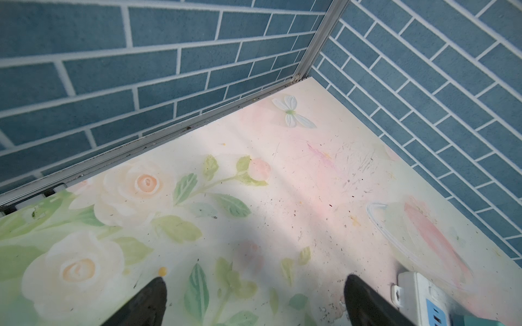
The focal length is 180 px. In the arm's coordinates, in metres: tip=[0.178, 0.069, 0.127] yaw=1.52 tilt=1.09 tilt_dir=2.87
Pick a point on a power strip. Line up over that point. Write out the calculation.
Power strip: at (417, 299)
Where the gripper would land: (204, 296)
Offset right in the image ≈ 0.294 m
Offset up in the image ≈ -0.005 m
Image right, in the arm's axes = (cos(yaw), sin(yaw)) = (cos(1.52), sin(1.52)) = (0.051, 0.999)
Image up, in the arm's axes = (-sin(yaw), cos(yaw)) = (-0.999, 0.051)
Move = offset right × image right + offset up × image up = 0.294 × (0.051, 0.999) + (-0.005) × (-0.999, 0.051) = (0.020, 0.293) m
New position = tip + move = (0.178, 0.069) + (0.020, 0.293) = (0.198, 0.362) m
Length of the move = √(0.020² + 0.293²) = 0.294 m
Lined up before moving (within 0.02 m)? 0.294 ≥ 0.02, so no
